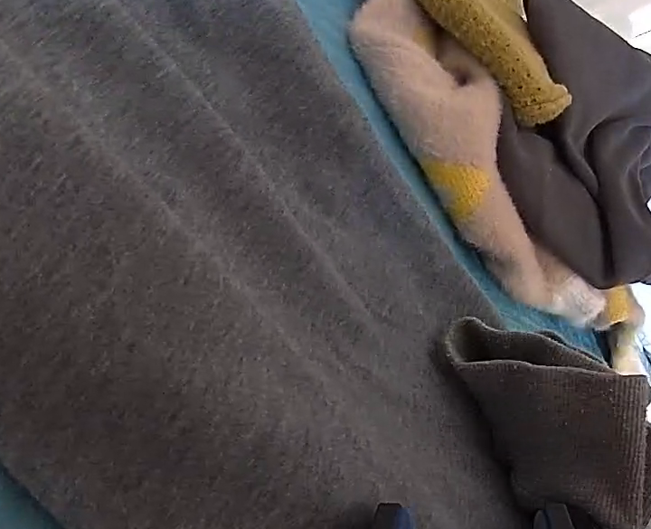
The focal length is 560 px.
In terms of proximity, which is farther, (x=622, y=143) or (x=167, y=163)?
(x=622, y=143)

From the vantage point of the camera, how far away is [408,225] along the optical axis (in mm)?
226

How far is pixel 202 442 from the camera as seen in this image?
107mm

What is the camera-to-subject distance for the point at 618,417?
158mm

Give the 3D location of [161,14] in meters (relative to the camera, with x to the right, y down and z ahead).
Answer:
(-0.054, -0.078, 0.155)

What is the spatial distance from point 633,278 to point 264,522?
0.36 m

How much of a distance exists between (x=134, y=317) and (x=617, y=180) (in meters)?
0.39

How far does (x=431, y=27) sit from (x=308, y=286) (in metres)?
0.29

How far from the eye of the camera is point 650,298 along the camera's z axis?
68.5 centimetres

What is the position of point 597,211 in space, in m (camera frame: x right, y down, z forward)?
(0.203, -0.047, 0.387)

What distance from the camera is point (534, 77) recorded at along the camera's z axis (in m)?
0.34

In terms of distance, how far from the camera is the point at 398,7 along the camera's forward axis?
365 millimetres

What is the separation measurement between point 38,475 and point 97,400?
19 mm

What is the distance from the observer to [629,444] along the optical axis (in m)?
0.15

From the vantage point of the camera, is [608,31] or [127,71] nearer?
[127,71]

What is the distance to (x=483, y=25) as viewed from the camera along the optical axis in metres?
0.35

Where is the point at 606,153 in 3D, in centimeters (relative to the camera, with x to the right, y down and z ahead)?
(21.7, -9.8, 40.0)

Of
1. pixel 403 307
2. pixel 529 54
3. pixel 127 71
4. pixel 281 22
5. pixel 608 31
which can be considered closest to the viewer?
pixel 127 71

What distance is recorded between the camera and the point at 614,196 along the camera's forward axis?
38.2 centimetres

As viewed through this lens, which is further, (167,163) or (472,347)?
(472,347)

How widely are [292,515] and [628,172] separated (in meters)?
0.41

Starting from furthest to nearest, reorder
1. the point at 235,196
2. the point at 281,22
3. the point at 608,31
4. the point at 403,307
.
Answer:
the point at 608,31, the point at 403,307, the point at 281,22, the point at 235,196

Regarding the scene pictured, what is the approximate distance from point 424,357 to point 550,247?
0.21m
